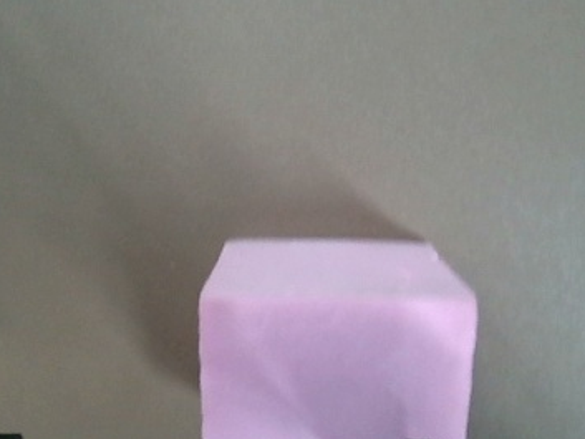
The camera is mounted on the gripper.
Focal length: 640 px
Checking: how far is the spot at (463,337) from my camera right now, in cm? Tell me briefly. -> Estimated at 14.6 cm.
Checking: how far is the pink block at (337,380) from my camera right now, in cm? Tell me briefly. -> Estimated at 14.8 cm.
Checking: how far is the spot at (50,73) from my camera right now, in cm? Tell me briefly. -> Estimated at 19.7 cm.
Checking: how far is the spot at (12,216) from my camera right now, in cm? Tell me briefly. -> Estimated at 20.5 cm.
Checking: how far is the spot at (70,294) from my camera right now, in cm? Tell me briefly. -> Estimated at 21.0 cm.
